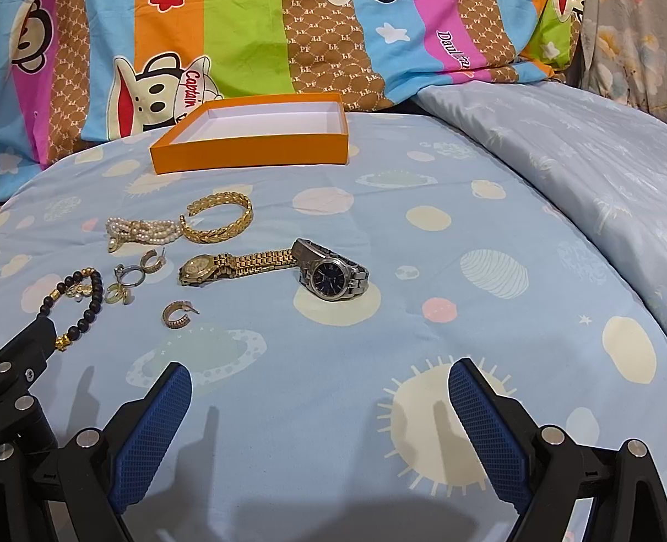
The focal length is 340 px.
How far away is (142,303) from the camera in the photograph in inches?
7.27

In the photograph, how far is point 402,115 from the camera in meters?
0.478

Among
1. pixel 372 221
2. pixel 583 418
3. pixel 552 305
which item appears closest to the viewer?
pixel 583 418

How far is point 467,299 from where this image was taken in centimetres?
18.7

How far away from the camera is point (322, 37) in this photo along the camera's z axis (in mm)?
504

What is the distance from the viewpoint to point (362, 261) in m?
0.213

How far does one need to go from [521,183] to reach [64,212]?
481mm

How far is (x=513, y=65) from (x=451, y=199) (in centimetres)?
61.5

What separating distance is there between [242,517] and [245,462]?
0.079 feet

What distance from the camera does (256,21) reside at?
479 millimetres

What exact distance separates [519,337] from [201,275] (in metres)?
0.186

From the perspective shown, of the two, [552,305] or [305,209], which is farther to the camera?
[305,209]

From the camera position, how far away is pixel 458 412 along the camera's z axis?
105 mm

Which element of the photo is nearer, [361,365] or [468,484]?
[468,484]

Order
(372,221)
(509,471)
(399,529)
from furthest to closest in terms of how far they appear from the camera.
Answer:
(372,221) > (399,529) > (509,471)

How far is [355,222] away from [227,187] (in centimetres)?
12.7

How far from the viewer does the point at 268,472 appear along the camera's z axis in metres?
0.118

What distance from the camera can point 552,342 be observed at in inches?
6.37

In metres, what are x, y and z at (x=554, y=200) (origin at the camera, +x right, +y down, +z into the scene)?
(0.211, -0.068, 0.272)

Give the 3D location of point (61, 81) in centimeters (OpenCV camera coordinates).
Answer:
(-54.9, -39.3, 44.8)

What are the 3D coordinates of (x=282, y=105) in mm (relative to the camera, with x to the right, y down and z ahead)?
(-74, -246, 461)

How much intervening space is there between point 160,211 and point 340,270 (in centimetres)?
17.9

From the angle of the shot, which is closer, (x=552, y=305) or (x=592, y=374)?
(x=592, y=374)
